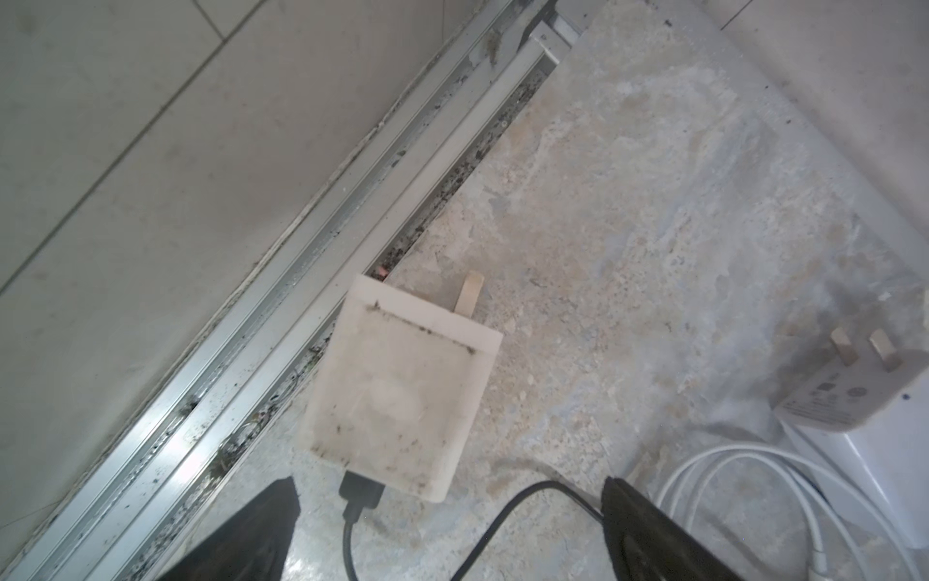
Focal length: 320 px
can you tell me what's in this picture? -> a grubby off-white square object with a dark cable plugged into it sits on a stone-look surface beside a dirty metal track, with a plug and a coiled white cable off to the right.
With the gripper opened to 34 mm, will the thing at (x=402, y=388) fit between the fingers? True or false? -> false
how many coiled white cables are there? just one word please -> one
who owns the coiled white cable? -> i can't tell who owns it from a photo.
Estimate the real-world distance between the metal rail at (x=251, y=327) and the thing at (x=402, y=388). Reply in plain English. -> distance from the metal rail at (x=251, y=327) to the thing at (x=402, y=388) is roughly 113 mm
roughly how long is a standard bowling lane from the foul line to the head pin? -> it's about 60 feet, or a bit over 18 metres.
